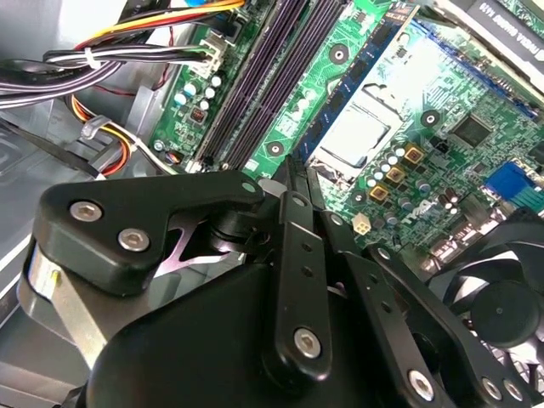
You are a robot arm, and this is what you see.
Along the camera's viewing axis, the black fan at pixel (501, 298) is 7.2 inches out.
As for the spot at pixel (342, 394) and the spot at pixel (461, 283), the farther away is the spot at pixel (461, 283).
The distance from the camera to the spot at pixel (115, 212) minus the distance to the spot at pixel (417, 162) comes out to -6.5 inches.
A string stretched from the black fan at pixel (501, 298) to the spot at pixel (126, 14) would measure 9.5 inches.
